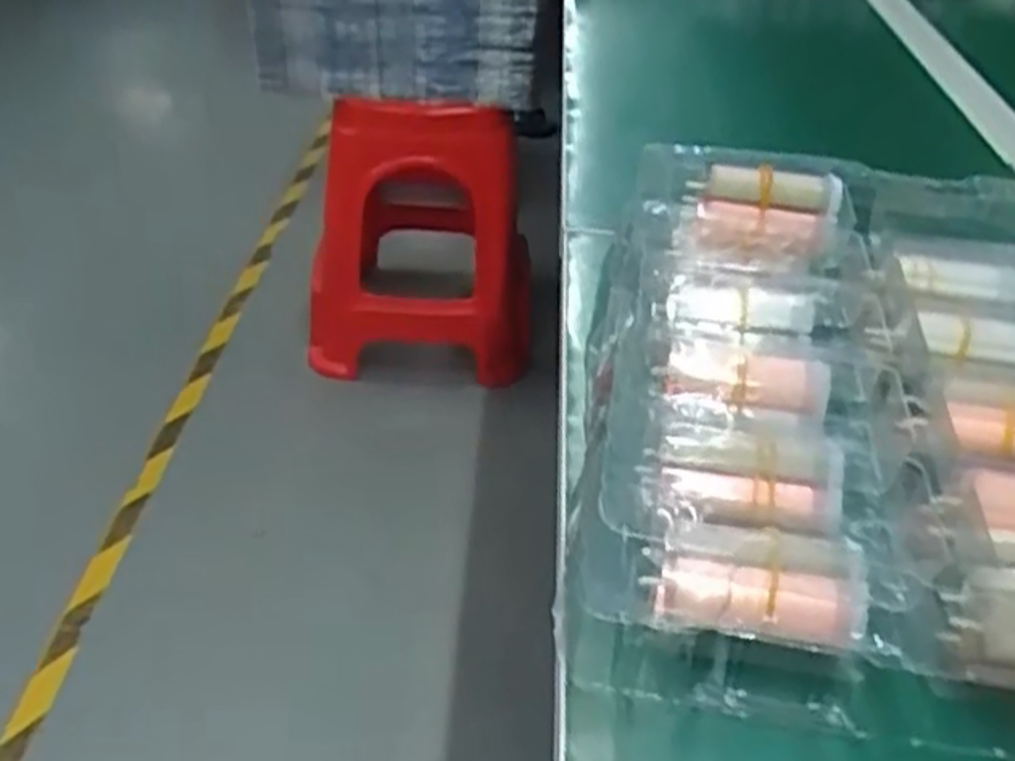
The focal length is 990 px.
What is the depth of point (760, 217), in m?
0.44
